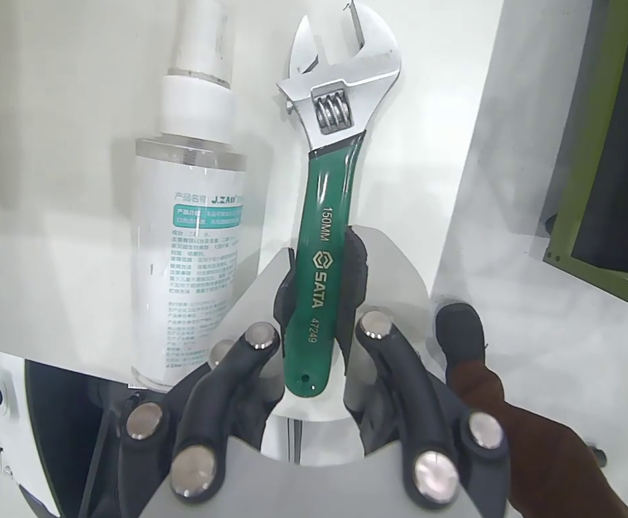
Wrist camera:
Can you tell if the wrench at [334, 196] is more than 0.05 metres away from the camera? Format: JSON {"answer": true}
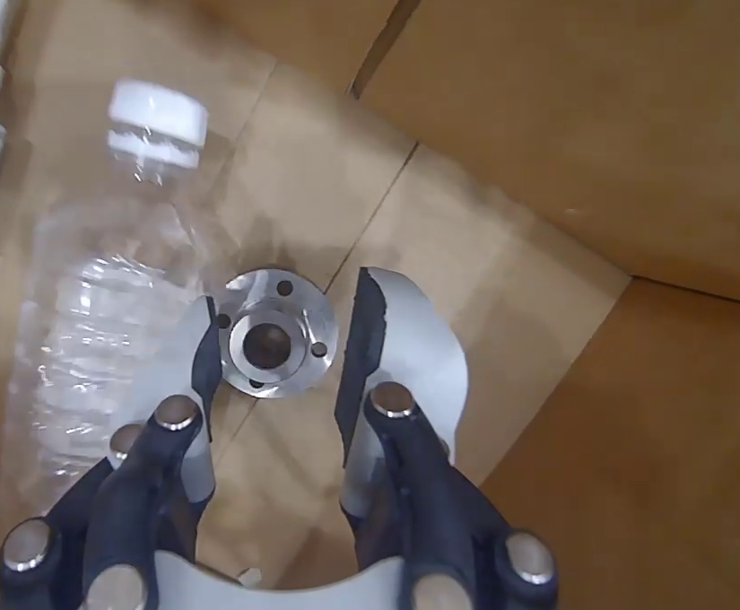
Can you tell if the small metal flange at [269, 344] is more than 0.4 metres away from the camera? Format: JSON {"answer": false}
